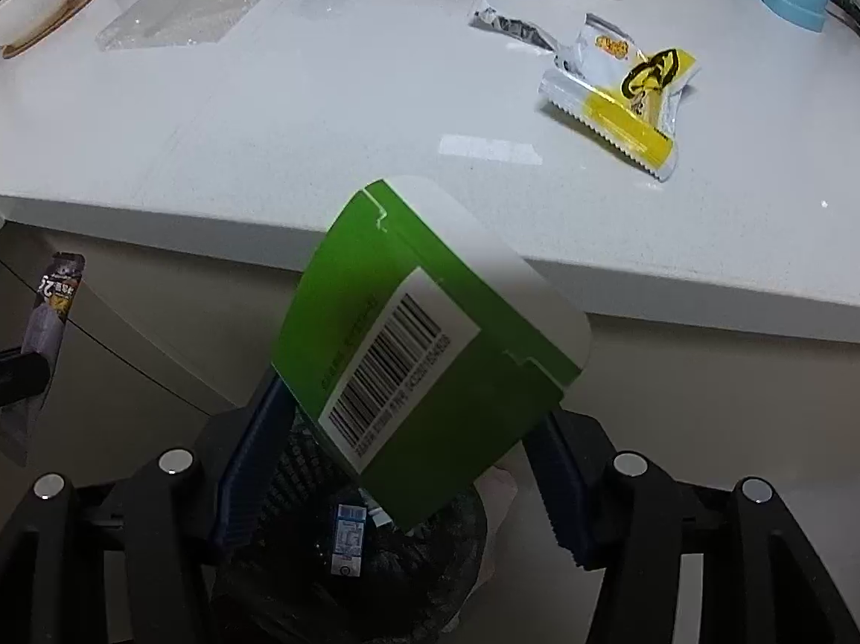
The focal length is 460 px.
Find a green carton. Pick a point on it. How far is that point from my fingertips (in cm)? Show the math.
Where the fingertips would meet: at (411, 387), depth ≈ 12.9 cm
Green carton: at (420, 341), depth ≈ 7.1 cm
Forward = object depth - fingertip depth = 7.1 - 12.9 = -5.8 cm
Right of the fingertips ≈ 0.1 cm
Down from the fingertips ≈ -2.4 cm
Total distance = √(forward² + right² + down²) = √((-5.8)² + 0.1² + (-2.4)²) = 6.3 cm
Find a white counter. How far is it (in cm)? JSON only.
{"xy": [323, 88], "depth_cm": 24.6}
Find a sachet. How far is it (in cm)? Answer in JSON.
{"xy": [51, 319], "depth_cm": 16.4}
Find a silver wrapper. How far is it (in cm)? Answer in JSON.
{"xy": [509, 25], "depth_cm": 25.7}
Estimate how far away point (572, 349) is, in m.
0.064
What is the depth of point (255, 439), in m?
0.081
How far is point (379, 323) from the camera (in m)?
0.075
